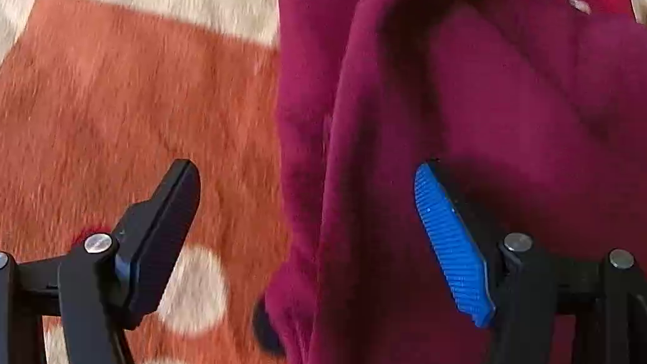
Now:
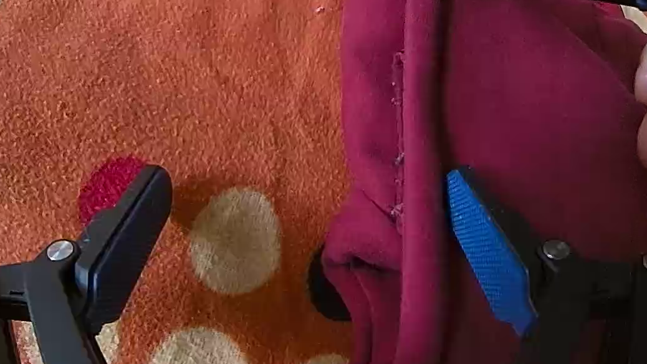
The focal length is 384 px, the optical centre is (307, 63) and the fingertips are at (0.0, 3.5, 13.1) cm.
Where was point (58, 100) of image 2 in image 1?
[38, 182]
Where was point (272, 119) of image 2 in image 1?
[217, 182]
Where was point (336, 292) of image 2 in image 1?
[275, 331]
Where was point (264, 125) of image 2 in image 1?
[210, 189]
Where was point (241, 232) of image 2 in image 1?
[194, 283]
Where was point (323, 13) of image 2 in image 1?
[261, 70]
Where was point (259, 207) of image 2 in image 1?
[208, 261]
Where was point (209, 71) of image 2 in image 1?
[158, 142]
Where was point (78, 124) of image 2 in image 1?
[56, 202]
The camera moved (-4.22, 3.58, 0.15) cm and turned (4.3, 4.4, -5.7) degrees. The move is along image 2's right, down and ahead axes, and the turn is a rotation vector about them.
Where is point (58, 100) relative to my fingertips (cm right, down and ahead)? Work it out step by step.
Same point in image 1: (38, 182)
Lens distortion: too large to triangulate
Estimated depth: about 11.6 cm
Right of the camera: about -8.9 cm
Down from the camera: about 1.3 cm
Offset = (right, down, depth) - fingertips = (-8.9, 1.3, 11.6) - (0.0, 3.5, 13.1) = (-8.9, -2.2, -1.5) cm
Is that point where the fingertips would close? no
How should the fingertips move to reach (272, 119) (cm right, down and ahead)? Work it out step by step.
Same point in image 1: (217, 182)
Lens distortion: small
With the camera's turn undone = (217, 182) rotated by (-4.3, -4.4, 5.7) degrees = (169, 206)
Shift in x = 169 - 272 = -103 px
Pixels from centre = 169 - 307 = -138 px
Depth = (focal length * move right - pixels from centre * move ahead) / shift = (384 * (-4.22) - (-138) * 0.15) / (-103) = (-1620.48 - (-20.7)) / (-103) = -1599.78 / (-103) = 15.5 cm
Right of the camera = (x - centre x) * depth / focal length = (272 - 307) * 15.5 / 384 = -1.4 cm
Down from the camera = (y - centre y) * depth / focal length = (119 - 63) * 15.5 / 384 = 2.3 cm
Offset = (right, down, depth) - fingertips = (-1.4, 2.3, 15.5) - (0.0, 3.5, 13.1) = (-1.4, -1.2, 2.4) cm
Is that point where the fingertips would close? no
